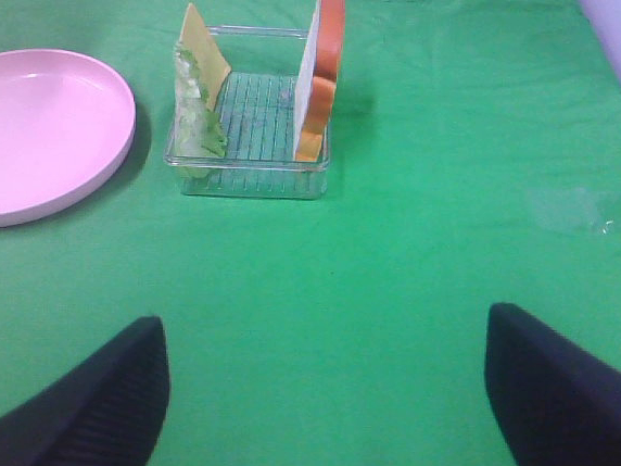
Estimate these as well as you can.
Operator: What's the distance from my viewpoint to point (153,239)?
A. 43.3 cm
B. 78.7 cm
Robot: A. 43.3 cm
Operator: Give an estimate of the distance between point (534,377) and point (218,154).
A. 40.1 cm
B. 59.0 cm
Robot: A. 40.1 cm
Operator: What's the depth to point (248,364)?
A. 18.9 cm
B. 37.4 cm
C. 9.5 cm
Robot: B. 37.4 cm
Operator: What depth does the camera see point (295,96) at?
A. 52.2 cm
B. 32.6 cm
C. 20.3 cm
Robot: A. 52.2 cm
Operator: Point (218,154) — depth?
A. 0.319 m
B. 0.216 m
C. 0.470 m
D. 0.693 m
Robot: C. 0.470 m
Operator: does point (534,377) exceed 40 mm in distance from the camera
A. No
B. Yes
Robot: B. Yes
